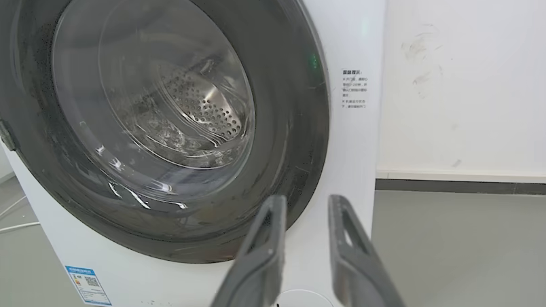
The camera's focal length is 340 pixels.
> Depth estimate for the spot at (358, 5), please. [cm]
37.4 cm
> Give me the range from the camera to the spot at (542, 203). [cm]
95.1 cm
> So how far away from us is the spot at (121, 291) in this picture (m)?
0.694 m
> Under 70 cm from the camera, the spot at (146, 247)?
yes
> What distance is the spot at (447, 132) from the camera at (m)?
0.981 m
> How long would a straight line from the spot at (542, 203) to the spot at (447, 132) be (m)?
0.373 m
